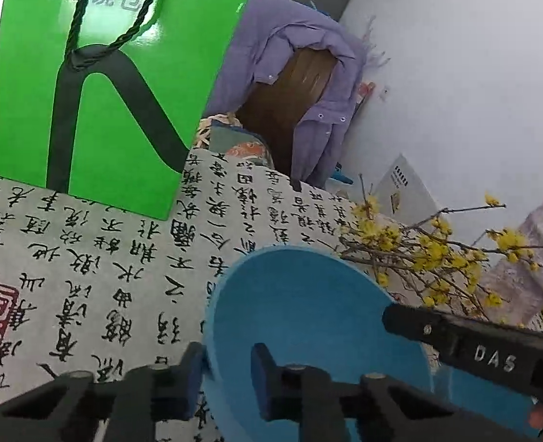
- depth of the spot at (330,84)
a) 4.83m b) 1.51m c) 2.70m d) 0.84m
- d) 0.84m
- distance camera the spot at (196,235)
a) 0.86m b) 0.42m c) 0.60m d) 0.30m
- d) 0.30m
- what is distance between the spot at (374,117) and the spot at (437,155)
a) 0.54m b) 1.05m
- a) 0.54m
